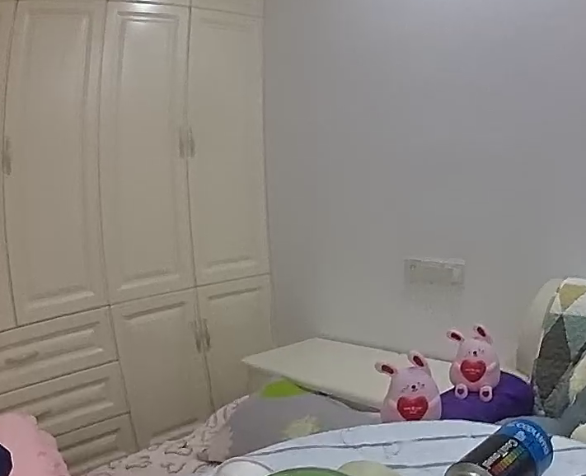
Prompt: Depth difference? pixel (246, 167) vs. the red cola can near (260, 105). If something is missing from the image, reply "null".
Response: null

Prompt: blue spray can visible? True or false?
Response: true

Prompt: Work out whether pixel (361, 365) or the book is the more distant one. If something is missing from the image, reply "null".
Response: null

